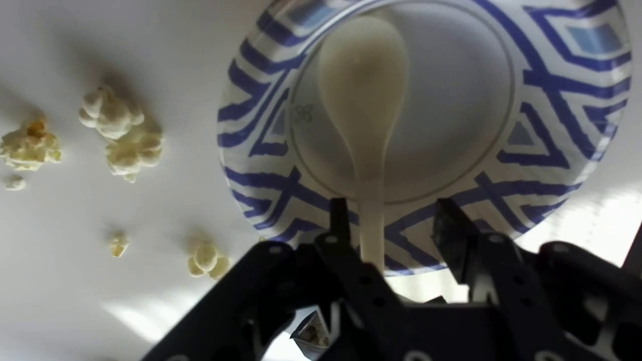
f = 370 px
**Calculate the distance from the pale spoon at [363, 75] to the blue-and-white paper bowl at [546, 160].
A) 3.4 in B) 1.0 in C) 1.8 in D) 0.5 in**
A) 3.4 in

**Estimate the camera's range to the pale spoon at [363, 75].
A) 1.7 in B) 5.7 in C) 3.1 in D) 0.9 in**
B) 5.7 in

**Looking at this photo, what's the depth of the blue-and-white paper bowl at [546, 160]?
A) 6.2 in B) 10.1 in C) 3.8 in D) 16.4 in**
A) 6.2 in

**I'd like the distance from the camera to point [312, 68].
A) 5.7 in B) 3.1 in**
A) 5.7 in

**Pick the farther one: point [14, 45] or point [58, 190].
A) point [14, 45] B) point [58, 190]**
B) point [58, 190]

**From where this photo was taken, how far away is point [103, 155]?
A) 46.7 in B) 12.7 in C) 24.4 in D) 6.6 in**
D) 6.6 in

